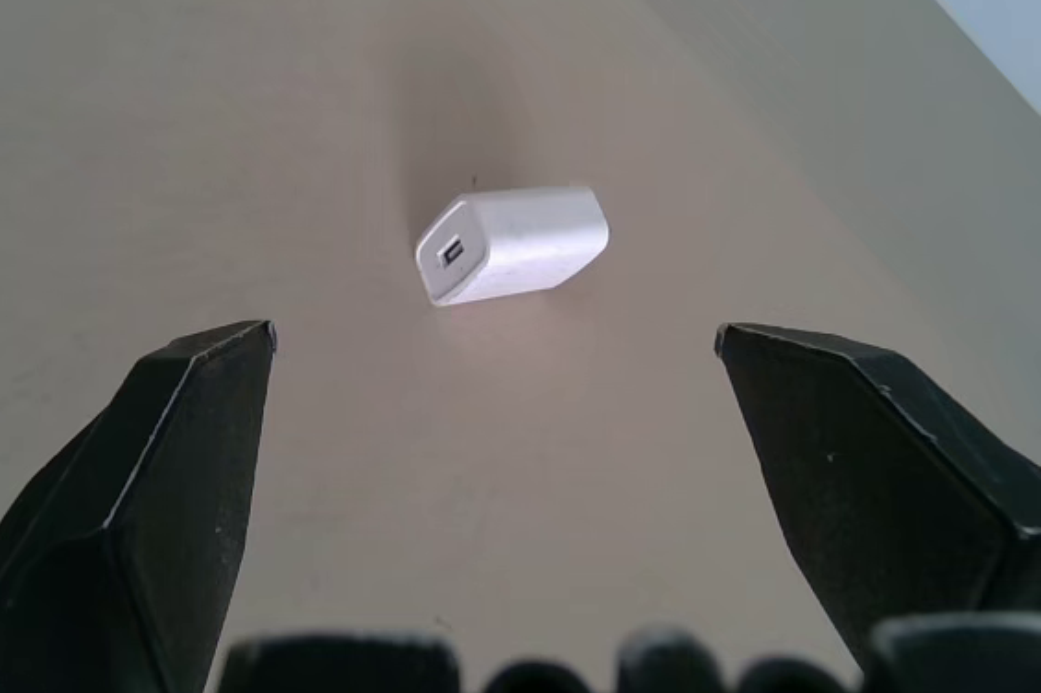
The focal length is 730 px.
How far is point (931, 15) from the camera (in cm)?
59.7
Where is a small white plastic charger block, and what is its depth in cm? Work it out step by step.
Position in the image: (522, 238)
Opposite edges: (417, 256), (606, 225)
Apparent span = sqrt((606 - 417)**2 + (256 - 225)**2) = 192 px
Actual span ~ 5.9 cm
Depth = focal length * actual span / apparent span = 730 * 5.9 / 192 = 22.4 cm
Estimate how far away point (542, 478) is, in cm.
23.0
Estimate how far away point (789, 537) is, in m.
0.085
